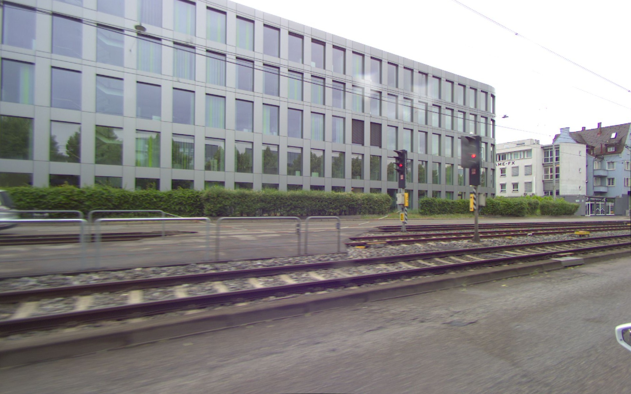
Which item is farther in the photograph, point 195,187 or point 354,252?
point 195,187

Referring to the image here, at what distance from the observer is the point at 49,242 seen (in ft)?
27.3

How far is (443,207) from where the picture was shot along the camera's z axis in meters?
33.4

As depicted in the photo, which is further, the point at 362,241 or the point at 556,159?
the point at 556,159

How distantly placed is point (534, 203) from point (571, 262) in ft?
130

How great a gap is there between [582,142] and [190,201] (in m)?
72.0

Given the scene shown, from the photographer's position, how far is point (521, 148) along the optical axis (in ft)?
207

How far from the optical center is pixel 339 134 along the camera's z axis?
34.2 metres

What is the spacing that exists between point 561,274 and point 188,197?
20.2 metres

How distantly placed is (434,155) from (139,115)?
108ft

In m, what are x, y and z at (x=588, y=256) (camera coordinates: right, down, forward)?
(7.19, 1.46, 8.61)

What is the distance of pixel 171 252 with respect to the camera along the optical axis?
23.0 ft

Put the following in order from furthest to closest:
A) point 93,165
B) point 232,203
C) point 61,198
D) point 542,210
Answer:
point 542,210 → point 93,165 → point 232,203 → point 61,198

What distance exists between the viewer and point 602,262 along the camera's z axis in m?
7.81

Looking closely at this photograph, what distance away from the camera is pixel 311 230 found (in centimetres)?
1286

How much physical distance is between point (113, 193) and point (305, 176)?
16.5m

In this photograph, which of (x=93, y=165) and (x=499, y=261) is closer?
(x=499, y=261)

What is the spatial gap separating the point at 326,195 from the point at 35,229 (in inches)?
660

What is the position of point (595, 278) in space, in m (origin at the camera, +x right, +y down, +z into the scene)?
(5.37, 1.48, 6.26)

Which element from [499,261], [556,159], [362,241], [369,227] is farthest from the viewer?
[556,159]

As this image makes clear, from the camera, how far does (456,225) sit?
18.6m

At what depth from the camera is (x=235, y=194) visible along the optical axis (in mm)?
21213

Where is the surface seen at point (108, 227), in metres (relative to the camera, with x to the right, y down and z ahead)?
(-9.03, 1.16, 13.98)
